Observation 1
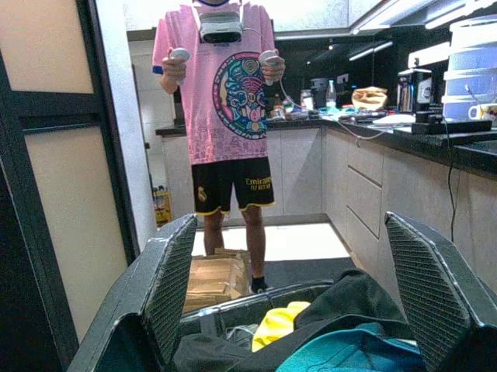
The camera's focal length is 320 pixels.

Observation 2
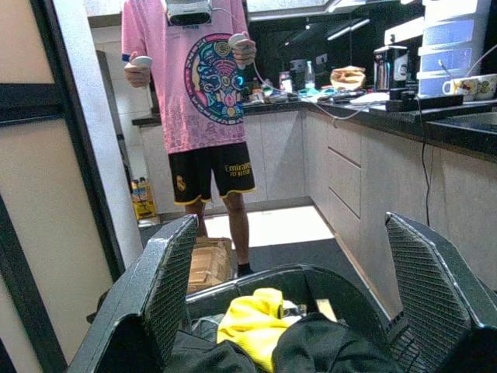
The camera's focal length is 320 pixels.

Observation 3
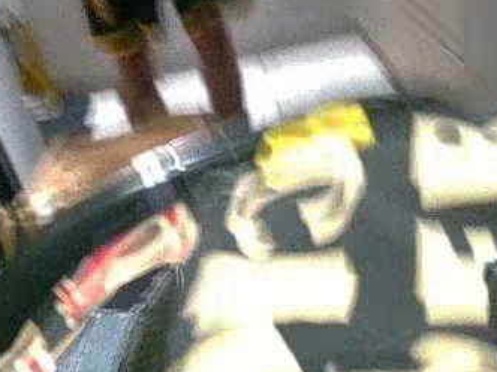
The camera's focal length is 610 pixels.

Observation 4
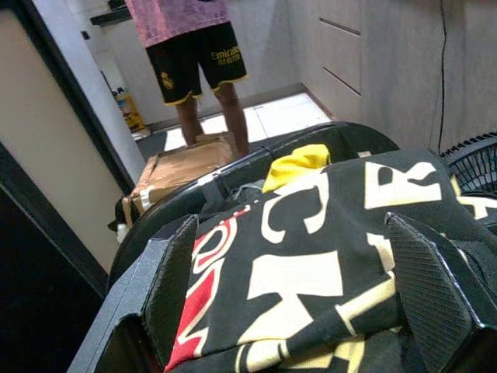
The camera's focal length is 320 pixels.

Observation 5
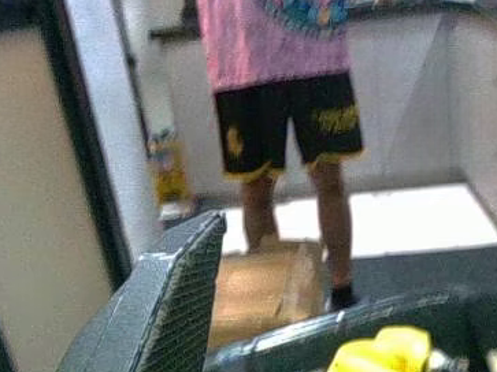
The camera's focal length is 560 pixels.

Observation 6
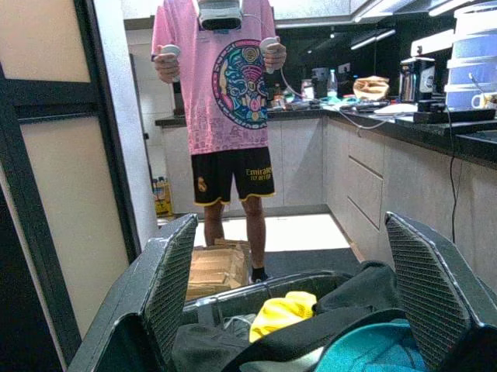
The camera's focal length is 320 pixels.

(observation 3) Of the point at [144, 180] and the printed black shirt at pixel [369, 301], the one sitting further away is the point at [144, 180].
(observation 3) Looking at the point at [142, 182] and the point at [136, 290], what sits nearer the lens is the point at [136, 290].
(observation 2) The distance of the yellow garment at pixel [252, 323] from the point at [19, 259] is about 66 cm.
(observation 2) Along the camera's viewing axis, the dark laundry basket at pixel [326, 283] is 43 cm out.
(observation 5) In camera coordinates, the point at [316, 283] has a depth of 113 cm.
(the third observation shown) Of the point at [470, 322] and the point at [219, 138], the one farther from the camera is the point at [219, 138].
